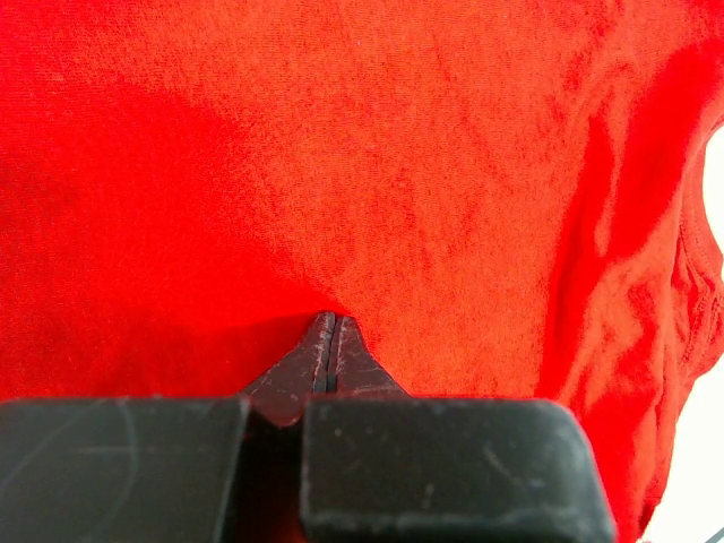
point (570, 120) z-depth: 174 mm
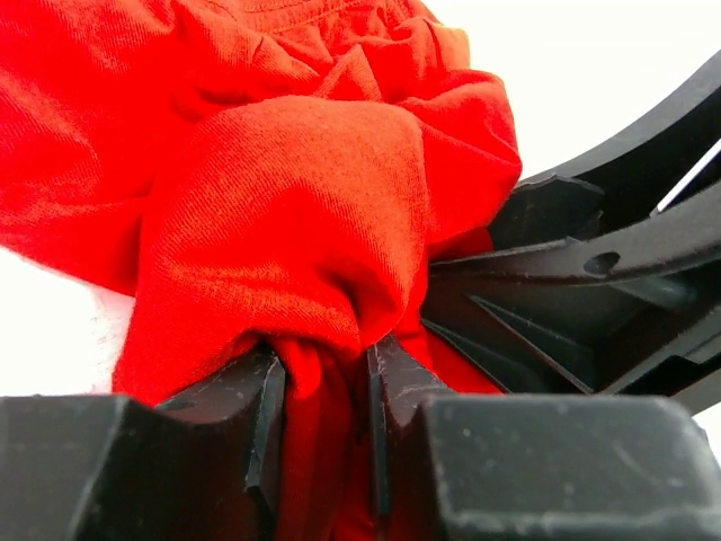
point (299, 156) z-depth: 94 mm
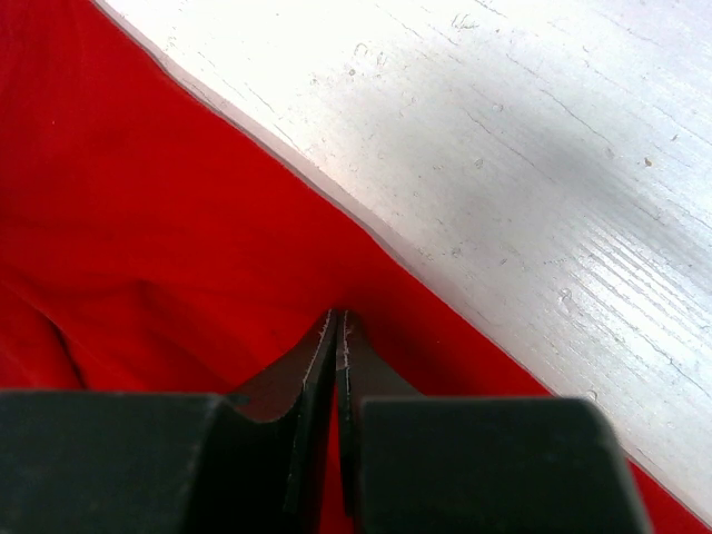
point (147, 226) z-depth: 174 mm
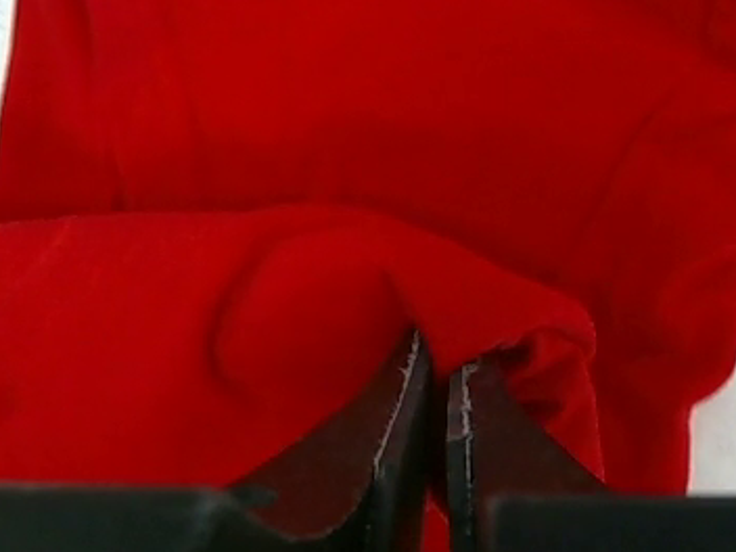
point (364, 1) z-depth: 212 mm
